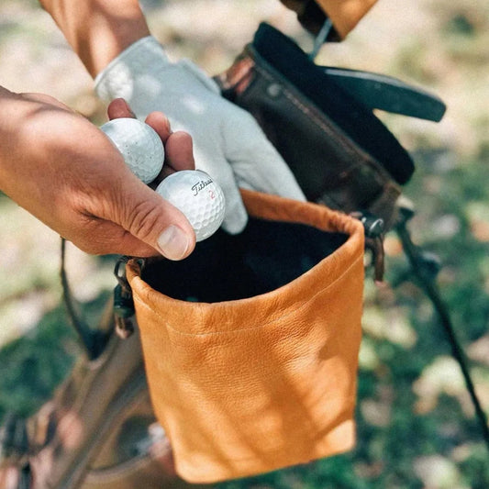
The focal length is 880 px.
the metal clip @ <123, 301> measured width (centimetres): 1.3
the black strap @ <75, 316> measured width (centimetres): 0.9
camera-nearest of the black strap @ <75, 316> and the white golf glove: white golf glove
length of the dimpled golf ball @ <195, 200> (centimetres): 4.2
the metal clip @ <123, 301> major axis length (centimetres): 5.4
